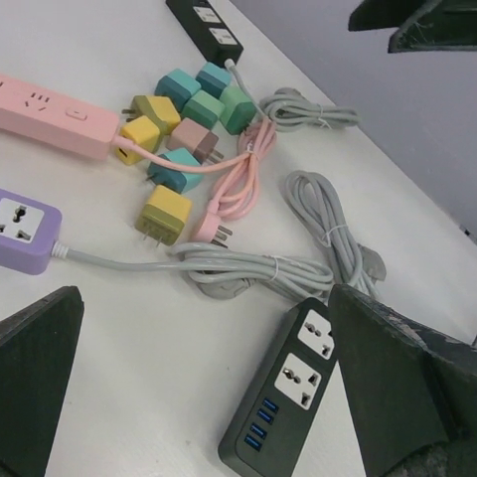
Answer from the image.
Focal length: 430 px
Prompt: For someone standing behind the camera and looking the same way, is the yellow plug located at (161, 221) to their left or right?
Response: left

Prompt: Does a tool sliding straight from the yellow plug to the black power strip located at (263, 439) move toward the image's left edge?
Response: no

